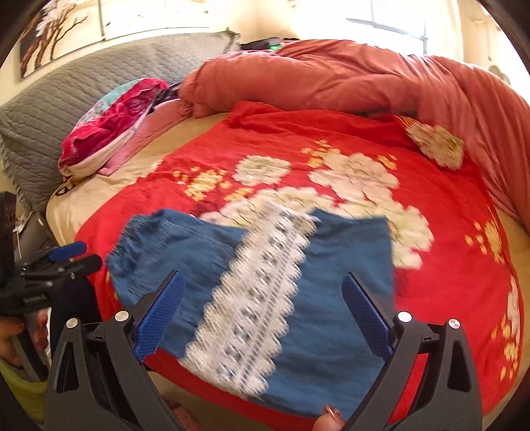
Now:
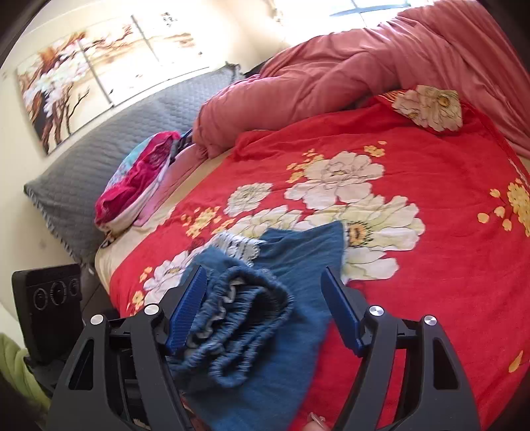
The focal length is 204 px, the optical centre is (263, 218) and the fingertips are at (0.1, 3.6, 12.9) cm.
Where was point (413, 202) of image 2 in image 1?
[423, 215]
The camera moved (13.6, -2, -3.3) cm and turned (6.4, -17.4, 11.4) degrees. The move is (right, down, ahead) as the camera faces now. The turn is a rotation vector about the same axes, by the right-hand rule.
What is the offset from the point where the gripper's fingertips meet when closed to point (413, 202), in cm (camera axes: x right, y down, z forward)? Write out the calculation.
Match in image 1: (423, 215)
Lens distortion: too large to triangulate
Depth by eye: about 20.3 cm
Right of the camera: about 18.8 cm
Down from the camera: about -2.0 cm
Offset = (right, down, depth) - fingertips = (18.8, -2.0, 20.3) - (0.1, 3.6, 12.9) = (18.7, -5.6, 7.4) cm
Between the fingers? no
